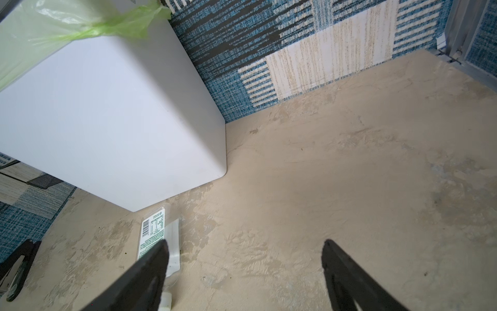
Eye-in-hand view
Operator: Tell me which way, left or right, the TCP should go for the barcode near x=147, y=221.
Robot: Left.
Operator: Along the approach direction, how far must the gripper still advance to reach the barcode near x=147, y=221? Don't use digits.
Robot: Seven inches.
